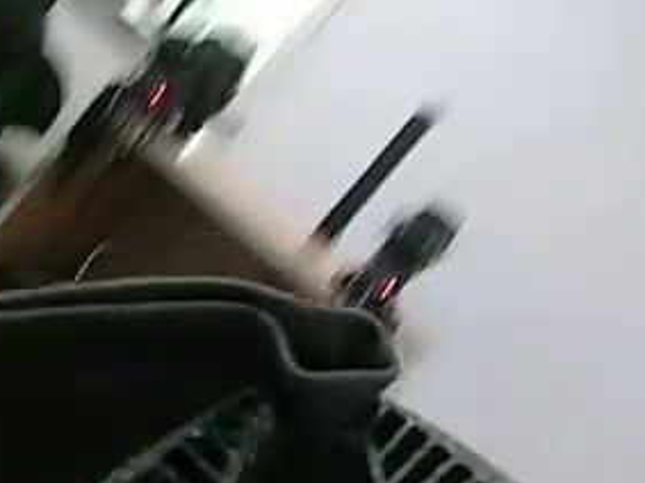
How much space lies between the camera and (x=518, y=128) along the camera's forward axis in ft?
6.471

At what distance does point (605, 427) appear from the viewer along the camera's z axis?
177.1cm

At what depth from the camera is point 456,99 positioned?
201.3 cm

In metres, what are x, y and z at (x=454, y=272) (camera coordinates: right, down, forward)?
(0.249, 0.058, 1.937)

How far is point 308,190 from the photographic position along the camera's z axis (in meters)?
2.056

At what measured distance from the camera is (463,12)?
6.680 feet

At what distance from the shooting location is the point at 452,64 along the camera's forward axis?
79.87 inches

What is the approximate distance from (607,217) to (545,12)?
0.427 metres

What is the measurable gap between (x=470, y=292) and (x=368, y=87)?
46.8 cm

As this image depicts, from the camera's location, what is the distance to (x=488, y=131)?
1.985 metres

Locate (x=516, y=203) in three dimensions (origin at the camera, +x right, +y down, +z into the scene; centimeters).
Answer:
(36.8, -7.1, 194.4)

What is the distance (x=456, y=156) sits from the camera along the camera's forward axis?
1989 millimetres

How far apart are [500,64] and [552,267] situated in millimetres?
417

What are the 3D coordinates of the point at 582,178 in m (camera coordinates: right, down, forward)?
(0.490, -0.118, 1.924)

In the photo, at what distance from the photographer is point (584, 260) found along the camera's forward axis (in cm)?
188.7
